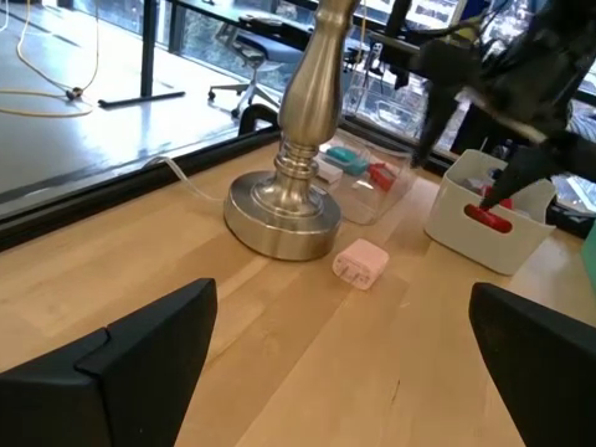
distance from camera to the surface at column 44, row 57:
3.23m
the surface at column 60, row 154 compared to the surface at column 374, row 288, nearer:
The surface at column 374, row 288
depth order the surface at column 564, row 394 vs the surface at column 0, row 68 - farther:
The surface at column 0, row 68
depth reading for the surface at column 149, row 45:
2.98m
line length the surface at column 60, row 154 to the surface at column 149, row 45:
1.27m
